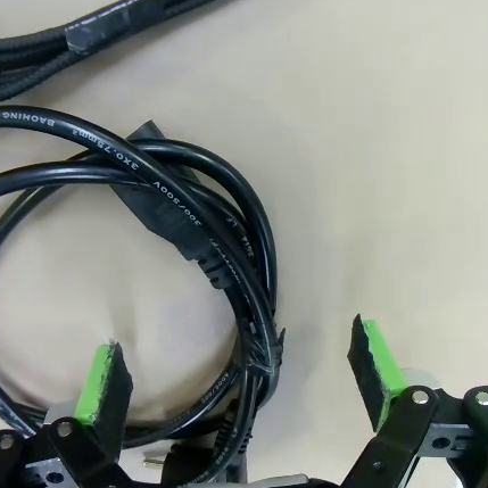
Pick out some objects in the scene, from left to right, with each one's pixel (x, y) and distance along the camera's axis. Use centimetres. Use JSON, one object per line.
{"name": "black power plug", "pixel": [163, 217], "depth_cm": 12.4}
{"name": "black power plug", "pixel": [184, 462], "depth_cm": 16.3}

